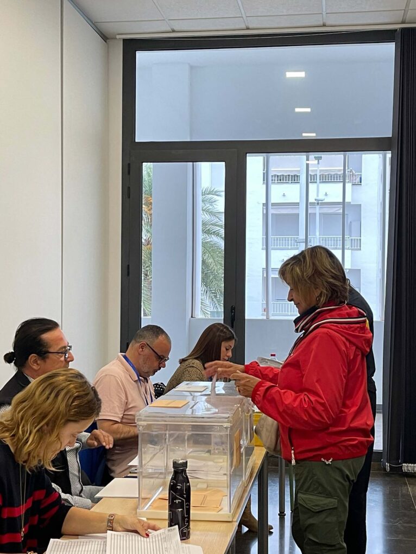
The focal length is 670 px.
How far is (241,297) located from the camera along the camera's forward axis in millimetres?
5117

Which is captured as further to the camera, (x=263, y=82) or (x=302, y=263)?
(x=263, y=82)

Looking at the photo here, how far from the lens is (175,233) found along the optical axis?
5203mm

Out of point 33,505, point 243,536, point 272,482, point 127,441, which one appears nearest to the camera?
point 33,505

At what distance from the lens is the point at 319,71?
5.06 m

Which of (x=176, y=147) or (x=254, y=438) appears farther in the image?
(x=176, y=147)

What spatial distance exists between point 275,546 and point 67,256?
216 centimetres

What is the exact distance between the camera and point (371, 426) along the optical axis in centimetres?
230

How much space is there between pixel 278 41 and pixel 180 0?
934mm

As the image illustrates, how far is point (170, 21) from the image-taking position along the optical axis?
4793 mm

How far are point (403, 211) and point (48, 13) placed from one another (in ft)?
8.89

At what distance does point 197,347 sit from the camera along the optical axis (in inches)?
144

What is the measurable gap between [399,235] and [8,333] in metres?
2.81

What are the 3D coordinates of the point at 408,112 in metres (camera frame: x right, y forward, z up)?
(1.43, 4.77, 1.17)

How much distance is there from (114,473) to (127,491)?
709 millimetres

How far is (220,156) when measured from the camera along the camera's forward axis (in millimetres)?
5109

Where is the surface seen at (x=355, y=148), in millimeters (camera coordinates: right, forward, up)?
(1101, 4992, 957)

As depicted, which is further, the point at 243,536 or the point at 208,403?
the point at 243,536

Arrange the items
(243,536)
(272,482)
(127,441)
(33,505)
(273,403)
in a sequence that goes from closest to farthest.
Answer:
(33,505) < (273,403) < (127,441) < (243,536) < (272,482)

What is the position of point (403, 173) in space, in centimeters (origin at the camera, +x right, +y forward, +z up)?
(139, 479, 74)

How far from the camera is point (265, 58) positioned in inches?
201

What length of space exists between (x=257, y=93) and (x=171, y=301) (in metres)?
1.72

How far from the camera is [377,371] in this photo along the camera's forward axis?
5.32 metres
